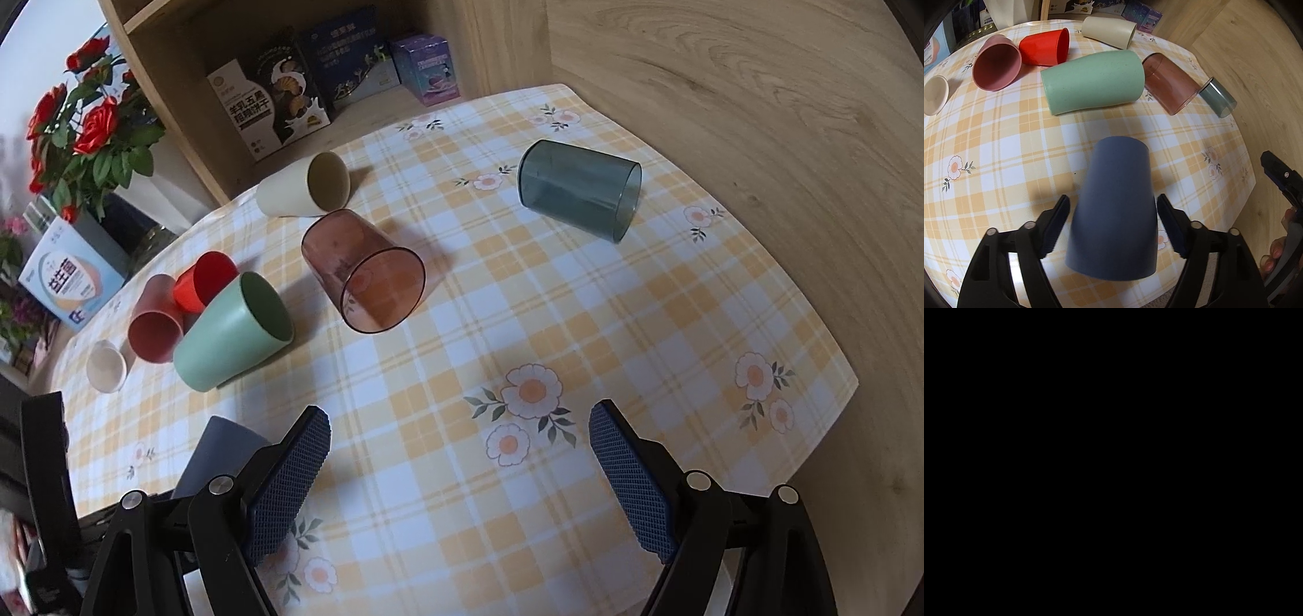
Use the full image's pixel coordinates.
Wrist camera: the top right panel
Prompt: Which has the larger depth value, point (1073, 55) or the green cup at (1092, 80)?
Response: That would be point (1073, 55).

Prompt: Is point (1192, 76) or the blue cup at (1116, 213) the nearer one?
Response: Looks like the blue cup at (1116, 213).

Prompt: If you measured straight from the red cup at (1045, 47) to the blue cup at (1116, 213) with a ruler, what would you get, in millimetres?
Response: Straight line: 204 millimetres.

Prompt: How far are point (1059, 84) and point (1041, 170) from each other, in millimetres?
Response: It comes to 84 millimetres.

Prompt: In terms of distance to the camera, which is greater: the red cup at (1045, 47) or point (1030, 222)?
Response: the red cup at (1045, 47)

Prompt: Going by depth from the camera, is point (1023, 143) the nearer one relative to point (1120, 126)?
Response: Yes

